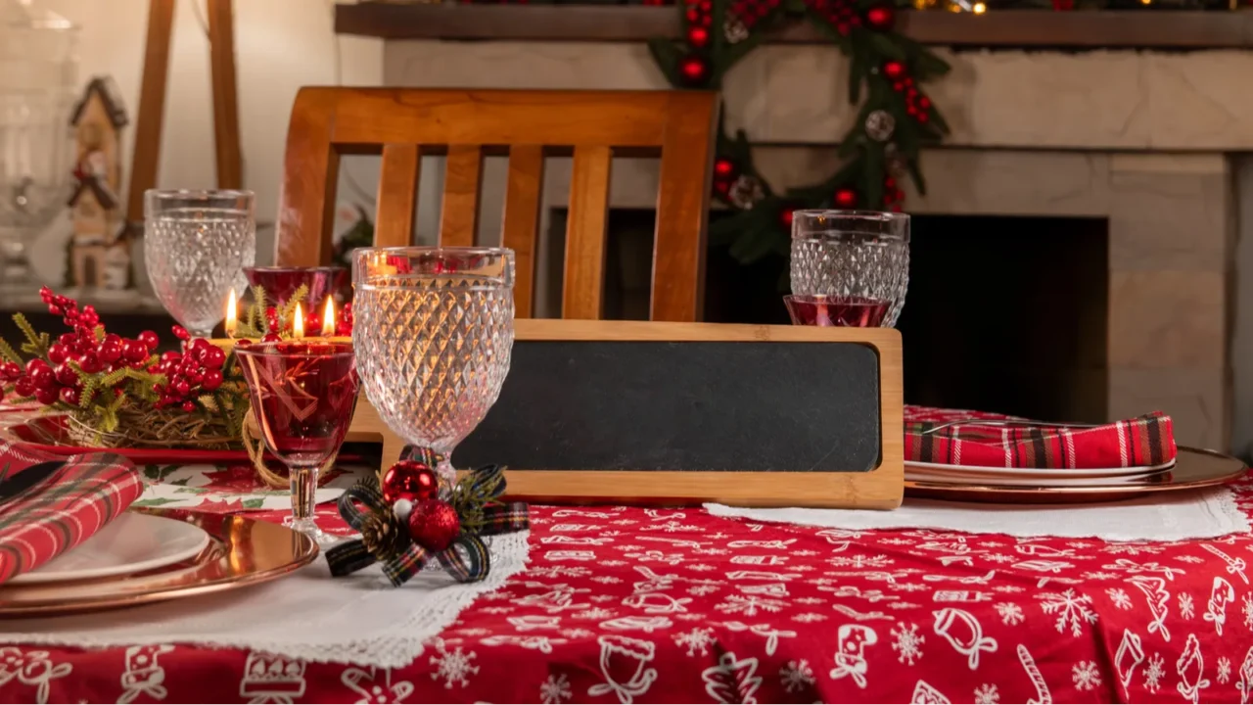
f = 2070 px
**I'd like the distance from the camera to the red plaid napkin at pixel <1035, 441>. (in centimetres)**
134 centimetres.

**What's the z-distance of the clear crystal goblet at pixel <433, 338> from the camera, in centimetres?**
119 centimetres.

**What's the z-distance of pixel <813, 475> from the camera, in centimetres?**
131 centimetres.

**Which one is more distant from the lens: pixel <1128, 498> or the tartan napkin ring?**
Pixel <1128, 498>.

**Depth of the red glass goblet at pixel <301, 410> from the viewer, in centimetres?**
116 centimetres.

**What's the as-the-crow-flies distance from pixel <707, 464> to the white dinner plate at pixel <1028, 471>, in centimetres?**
21 centimetres.

